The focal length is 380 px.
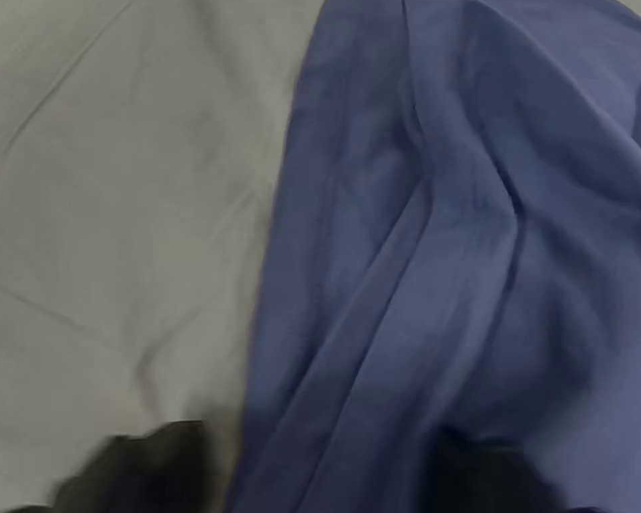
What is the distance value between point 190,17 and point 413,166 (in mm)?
120

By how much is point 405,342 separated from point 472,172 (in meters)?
0.06

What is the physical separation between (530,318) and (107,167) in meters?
0.15

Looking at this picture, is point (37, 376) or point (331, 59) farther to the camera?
point (331, 59)

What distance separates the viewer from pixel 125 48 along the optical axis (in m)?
0.14

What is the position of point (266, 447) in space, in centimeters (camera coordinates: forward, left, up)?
(9.8, 1.5, -5.4)

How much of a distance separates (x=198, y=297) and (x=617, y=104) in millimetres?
218

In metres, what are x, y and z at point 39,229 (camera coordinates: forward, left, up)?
(0.111, 0.099, 0.010)

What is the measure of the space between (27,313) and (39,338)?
10mm

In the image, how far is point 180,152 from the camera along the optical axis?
12.3 cm

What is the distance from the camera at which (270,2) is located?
15.0 centimetres

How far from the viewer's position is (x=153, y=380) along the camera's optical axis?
0.10 metres

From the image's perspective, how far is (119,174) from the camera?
0.12 meters

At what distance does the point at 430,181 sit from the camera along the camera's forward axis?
12.0cm

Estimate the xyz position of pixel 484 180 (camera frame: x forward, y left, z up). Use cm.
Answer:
(11.7, -5.4, 2.5)

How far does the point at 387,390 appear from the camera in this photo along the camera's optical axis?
10.3 cm

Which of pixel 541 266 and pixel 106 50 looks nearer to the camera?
pixel 541 266

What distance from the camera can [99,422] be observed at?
9.6 cm

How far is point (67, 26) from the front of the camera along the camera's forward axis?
0.463ft
